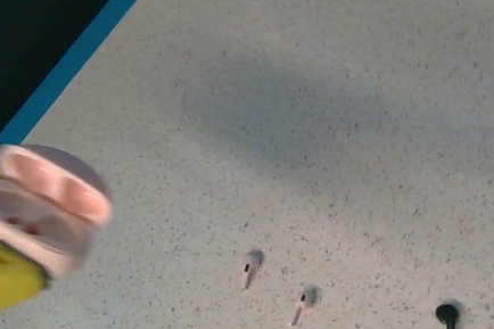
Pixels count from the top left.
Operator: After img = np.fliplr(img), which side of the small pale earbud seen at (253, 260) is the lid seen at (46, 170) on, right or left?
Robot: Right.
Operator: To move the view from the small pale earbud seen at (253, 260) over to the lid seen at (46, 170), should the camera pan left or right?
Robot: Left.
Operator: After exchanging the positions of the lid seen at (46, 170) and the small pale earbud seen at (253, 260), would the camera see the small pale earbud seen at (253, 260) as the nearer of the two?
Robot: Yes.
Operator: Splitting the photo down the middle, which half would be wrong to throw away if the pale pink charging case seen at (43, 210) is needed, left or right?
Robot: Left.
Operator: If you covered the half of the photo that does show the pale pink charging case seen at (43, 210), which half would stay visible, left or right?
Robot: Right.
